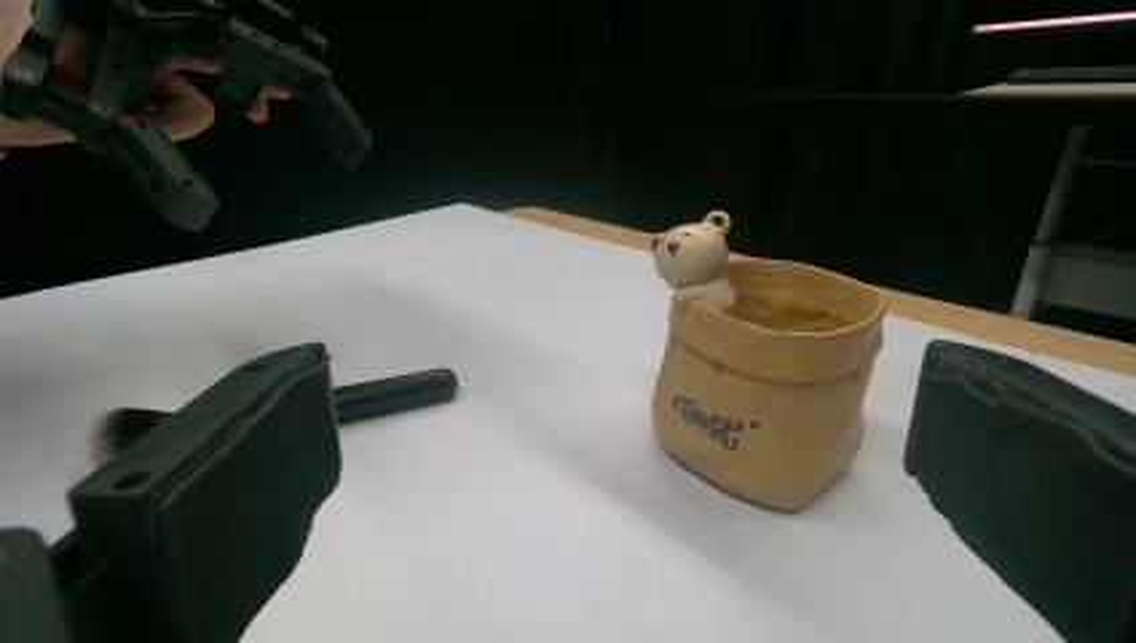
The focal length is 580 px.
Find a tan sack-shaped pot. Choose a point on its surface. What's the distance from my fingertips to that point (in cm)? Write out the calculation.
Where the fingertips would meet: at (613, 355), depth ≈ 11.2 cm
Tan sack-shaped pot: at (767, 360), depth ≈ 19.8 cm
Forward = object depth - fingertip depth = 19.8 - 11.2 = 8.6 cm
Right of the fingertips ≈ 5.9 cm
Down from the fingertips ≈ 0.7 cm
Straight-line distance = √(forward² + right² + down²) = √(8.6² + 5.9² + 0.7²) = 10.5 cm
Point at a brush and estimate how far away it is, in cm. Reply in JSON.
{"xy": [373, 397], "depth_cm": 29.3}
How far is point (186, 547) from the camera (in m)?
0.06
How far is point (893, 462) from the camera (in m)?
0.25
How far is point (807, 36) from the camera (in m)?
1.56
